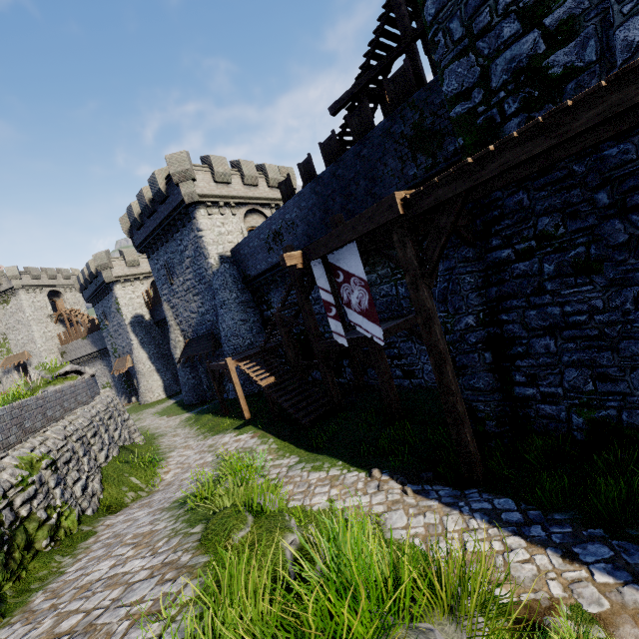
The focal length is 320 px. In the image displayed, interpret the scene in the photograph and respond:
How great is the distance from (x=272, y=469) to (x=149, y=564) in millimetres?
5511

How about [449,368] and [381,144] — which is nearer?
[449,368]

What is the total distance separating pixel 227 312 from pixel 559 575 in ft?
66.6

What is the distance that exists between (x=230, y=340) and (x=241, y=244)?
259 inches

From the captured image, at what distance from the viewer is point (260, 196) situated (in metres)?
25.4

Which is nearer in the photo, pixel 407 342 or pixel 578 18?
pixel 578 18

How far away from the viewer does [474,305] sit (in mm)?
7508

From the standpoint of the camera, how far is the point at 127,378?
39938 mm

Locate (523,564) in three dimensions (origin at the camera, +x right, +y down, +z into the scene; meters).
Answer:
(2.91, 3.49, 4.55)

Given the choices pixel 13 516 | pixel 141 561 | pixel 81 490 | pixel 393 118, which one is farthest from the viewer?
pixel 393 118

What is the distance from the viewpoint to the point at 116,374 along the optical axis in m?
41.6

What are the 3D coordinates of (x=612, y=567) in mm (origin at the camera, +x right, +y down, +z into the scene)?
(3826, 3240, 4172)

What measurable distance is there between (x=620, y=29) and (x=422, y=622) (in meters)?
8.55

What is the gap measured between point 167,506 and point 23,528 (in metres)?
2.59

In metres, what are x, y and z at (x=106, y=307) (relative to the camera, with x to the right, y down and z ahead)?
(-25.52, -1.49, 38.25)

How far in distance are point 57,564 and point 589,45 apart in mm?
13706

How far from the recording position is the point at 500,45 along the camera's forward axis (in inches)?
259

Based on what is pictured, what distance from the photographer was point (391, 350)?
14688mm

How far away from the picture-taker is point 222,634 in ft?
6.93

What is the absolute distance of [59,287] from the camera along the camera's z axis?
53625 mm

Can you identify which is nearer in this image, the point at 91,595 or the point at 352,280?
the point at 91,595

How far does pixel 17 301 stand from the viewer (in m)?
48.3

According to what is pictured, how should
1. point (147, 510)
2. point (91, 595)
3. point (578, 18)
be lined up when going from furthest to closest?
point (147, 510) > point (578, 18) > point (91, 595)
